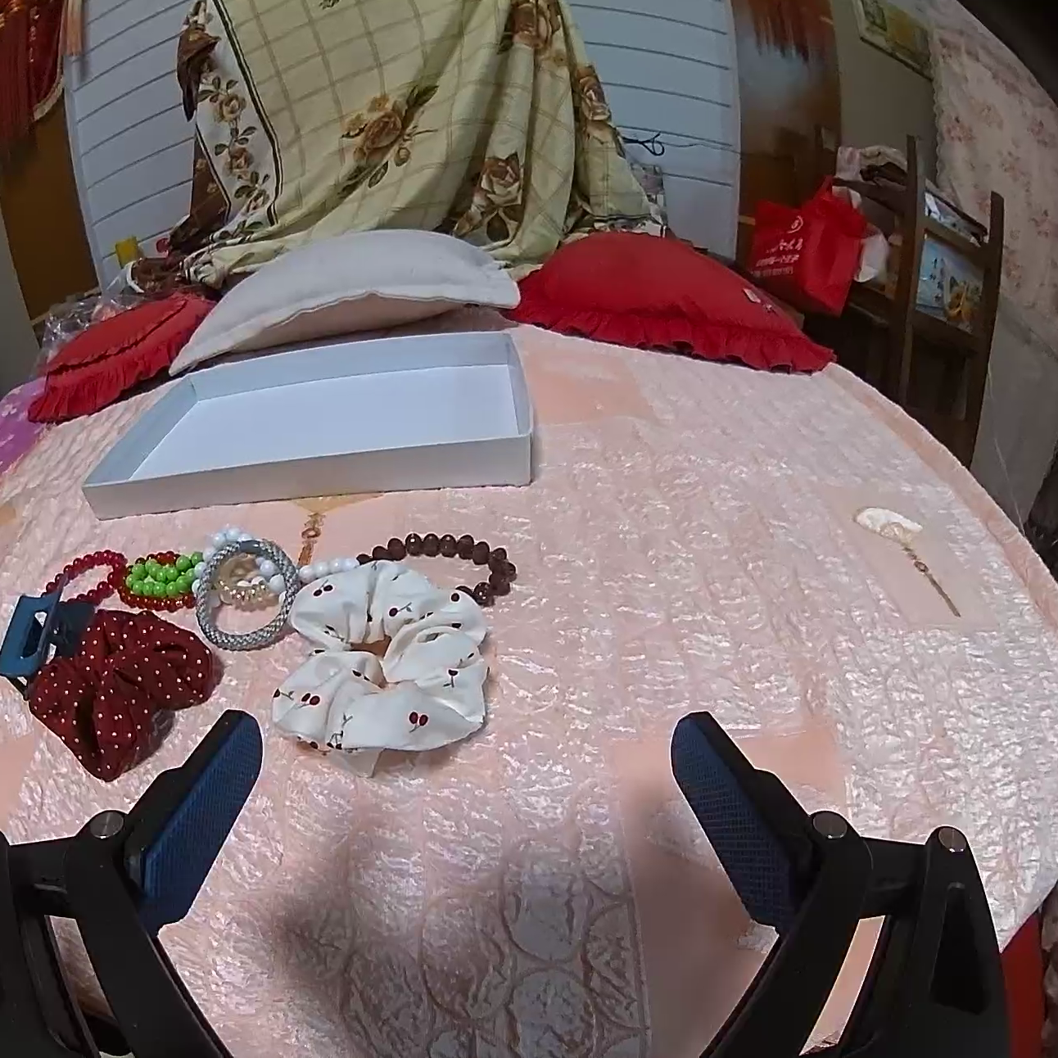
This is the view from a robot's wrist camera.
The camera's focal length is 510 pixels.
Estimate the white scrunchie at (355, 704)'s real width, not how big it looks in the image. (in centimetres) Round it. 7 centimetres.
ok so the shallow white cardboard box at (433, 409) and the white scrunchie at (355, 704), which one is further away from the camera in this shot The shallow white cardboard box.
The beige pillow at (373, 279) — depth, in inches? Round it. 19 inches.
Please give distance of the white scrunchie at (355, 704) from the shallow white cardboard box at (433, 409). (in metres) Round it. 0.28 metres.
